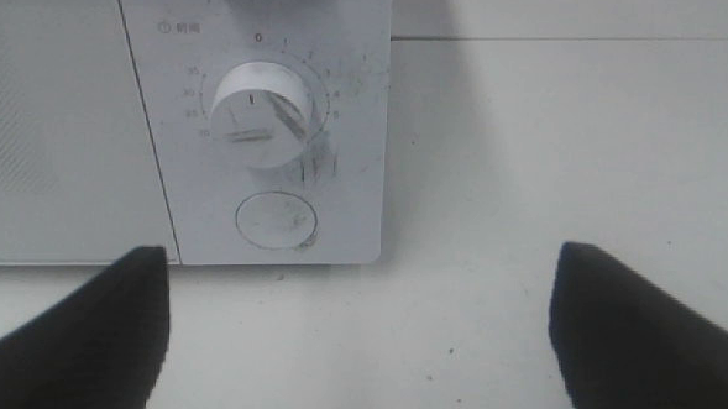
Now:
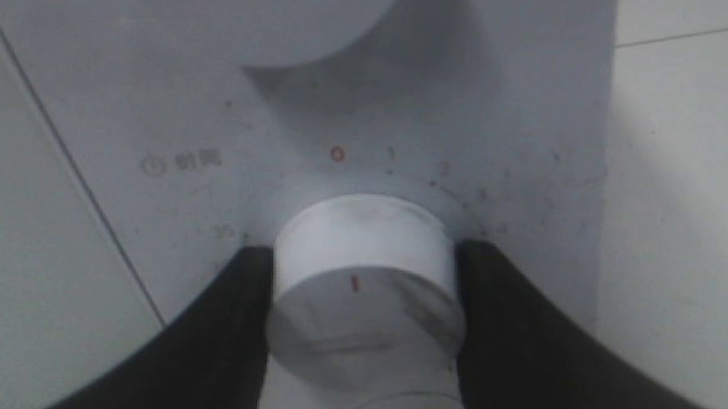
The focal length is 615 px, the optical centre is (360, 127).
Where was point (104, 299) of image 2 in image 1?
[115, 96]
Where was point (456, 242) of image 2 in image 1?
[311, 94]
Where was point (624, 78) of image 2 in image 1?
[479, 58]
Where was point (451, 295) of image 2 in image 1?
[299, 109]
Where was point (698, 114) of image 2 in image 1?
[517, 90]
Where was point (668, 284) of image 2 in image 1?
[457, 184]
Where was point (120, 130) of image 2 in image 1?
[148, 1]
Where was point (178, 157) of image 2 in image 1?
[178, 24]
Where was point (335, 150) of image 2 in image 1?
[257, 35]
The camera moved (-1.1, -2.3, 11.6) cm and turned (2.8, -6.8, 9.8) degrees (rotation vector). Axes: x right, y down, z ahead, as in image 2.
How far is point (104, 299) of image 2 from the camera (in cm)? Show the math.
Match in image 1: (115, 96)
Lens distortion: small
With the camera's turn undone = (115, 96) rotated by (-2.8, 6.8, -9.8) degrees = (197, 161)
Shift in y = 161 - 299 = -138 px
Pixels from centre = 161 - 127 = 34 px
Depth = (focal length * move down - pixels from centre * move ahead) / shift = (615 * (-2.3) - 34 * 11.6) / (-138) = (-1414.5 - 394.4) / (-138) = -1808.9 / (-138) = 13.1 cm
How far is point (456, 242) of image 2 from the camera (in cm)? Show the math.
Match in image 1: (311, 94)
Lens distortion: small
With the camera's turn undone = (311, 94) rotated by (-2.8, 6.8, -9.8) degrees = (381, 127)
Shift in y = 127 - 242 = -115 px
Pixels from centre = 127 - 127 = 0 px
Depth = (focal length * move down - pixels from centre * move ahead) / shift = (615 * (-2.3) - 0 * 11.6) / (-115) = (-1414.5 - 0) / (-115) = -1414.5 / (-115) = 12.3 cm
